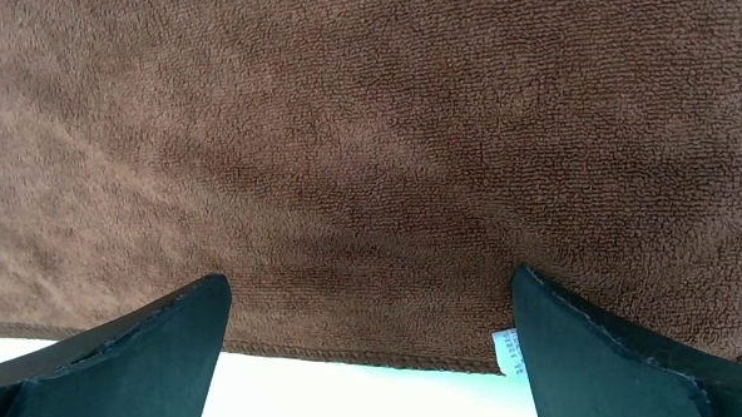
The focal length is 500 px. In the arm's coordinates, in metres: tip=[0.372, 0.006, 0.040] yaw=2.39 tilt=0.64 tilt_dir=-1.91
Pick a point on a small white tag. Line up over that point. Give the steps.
Small white tag: at (505, 339)
Going straight down, the gripper lands at: (384, 265)
Gap right in the image ≈ 0.040 m
Gap up in the image ≈ -0.021 m
Image right, in the arm's axes = (cos(yaw), sin(yaw)) = (cos(2.39), sin(2.39)) = (-0.731, 0.683)
Image up, in the arm's axes = (-sin(yaw), cos(yaw)) = (-0.683, -0.731)
Move = gap right · image right + gap up · image up = 0.040 · (-0.731, 0.683) + (-0.021) · (-0.683, -0.731) = (-0.015, 0.043) m
New position = tip + move = (0.372, 0.006) + (-0.015, 0.043) = (0.357, 0.049) m
Length of the move = √((-0.015)² + 0.043²) = 0.046 m
Already lined up (within 0.02 m)? 0.046 ≥ 0.02, so no
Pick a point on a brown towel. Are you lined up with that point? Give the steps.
Brown towel: at (361, 115)
Going straight down, the gripper lands at: (384, 265)
Gap right in the image ≈ -0.005 m
Gap up in the image ≈ 0.048 m
Image right, in the arm's axes = (cos(yaw), sin(yaw)) = (cos(2.39), sin(2.39)) = (-0.731, 0.683)
Image up, in the arm's axes = (-sin(yaw), cos(yaw)) = (-0.683, -0.731)
Move = gap right · image right + gap up · image up = -0.005 · (-0.731, 0.683) + 0.048 · (-0.683, -0.731) = (-0.029, -0.039) m
New position = tip + move = (0.372, 0.006) + (-0.029, -0.039) = (0.343, -0.033) m
Length of the move = √((-0.029)² + (-0.039)²) = 0.049 m
Lined up (within 0.02 m)? 0.049 ≥ 0.02, so no
